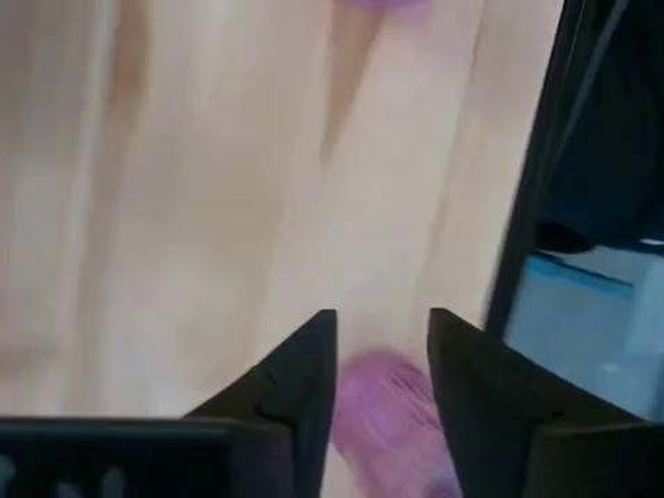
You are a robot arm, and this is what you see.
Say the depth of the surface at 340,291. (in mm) The surface at 340,291 sits about 256 mm away.
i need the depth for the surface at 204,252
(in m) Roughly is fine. About 0.23 m from the camera.
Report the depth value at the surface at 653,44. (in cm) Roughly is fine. I'd say 44 cm.
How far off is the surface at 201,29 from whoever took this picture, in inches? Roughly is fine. Approximately 8 in.
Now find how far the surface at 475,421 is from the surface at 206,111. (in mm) Roughly 191 mm in a straight line.
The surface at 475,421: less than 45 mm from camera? nope
